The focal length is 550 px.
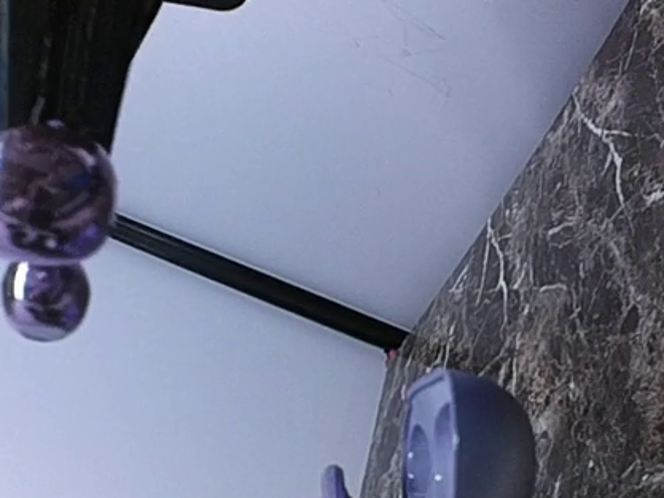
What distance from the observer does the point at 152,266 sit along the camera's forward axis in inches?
32.27

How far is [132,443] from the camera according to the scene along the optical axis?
61.8 centimetres

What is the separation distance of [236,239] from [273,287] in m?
0.09

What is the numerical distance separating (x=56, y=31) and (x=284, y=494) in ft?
2.17

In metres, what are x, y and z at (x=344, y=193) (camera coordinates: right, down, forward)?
(0.017, -0.073, 0.712)

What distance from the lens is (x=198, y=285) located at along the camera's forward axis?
2.702 feet

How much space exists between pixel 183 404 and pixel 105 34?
2.212 feet

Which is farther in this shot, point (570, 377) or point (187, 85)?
point (187, 85)

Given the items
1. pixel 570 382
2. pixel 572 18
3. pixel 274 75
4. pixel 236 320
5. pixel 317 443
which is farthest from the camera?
pixel 236 320

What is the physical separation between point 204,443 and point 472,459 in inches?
25.69

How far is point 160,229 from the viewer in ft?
2.77

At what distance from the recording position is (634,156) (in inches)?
12.58

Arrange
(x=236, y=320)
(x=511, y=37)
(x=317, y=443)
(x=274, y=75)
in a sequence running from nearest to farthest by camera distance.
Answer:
(x=511, y=37)
(x=274, y=75)
(x=317, y=443)
(x=236, y=320)

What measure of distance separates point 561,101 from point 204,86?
0.42m

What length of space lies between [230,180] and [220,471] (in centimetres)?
38.8

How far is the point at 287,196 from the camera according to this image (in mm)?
740

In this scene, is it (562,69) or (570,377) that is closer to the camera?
(570,377)

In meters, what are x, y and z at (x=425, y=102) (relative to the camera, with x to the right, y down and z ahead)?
(0.106, -0.167, 0.601)

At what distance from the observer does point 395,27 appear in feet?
1.81

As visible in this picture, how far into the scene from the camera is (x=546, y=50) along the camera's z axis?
519 millimetres

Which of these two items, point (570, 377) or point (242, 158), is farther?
point (242, 158)

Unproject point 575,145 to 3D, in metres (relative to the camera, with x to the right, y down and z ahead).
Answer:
(0.205, -0.090, 0.426)

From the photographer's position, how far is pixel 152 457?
61.2 centimetres
